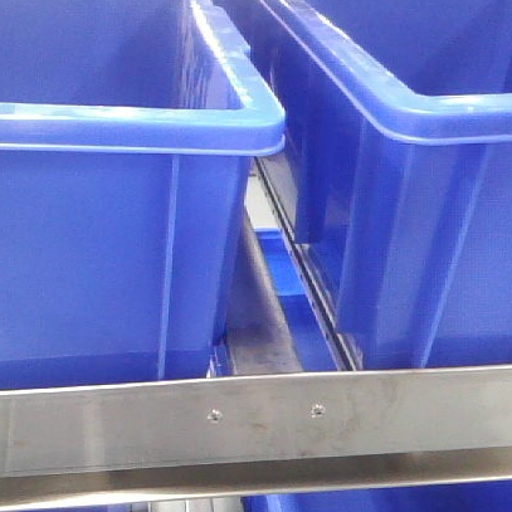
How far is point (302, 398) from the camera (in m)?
0.34
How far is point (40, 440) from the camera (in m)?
0.34
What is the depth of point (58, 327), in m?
0.32
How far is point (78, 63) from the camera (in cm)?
56.6
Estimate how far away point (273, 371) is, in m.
0.34
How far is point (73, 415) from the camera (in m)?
0.33
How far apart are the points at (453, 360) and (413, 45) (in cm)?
47.8
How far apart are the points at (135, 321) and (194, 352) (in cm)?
3.9
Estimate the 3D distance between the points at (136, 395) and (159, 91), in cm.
34.6
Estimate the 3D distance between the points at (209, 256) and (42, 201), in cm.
8.4
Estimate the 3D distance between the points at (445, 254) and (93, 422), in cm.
20.3
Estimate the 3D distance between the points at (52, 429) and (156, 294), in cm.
9.7
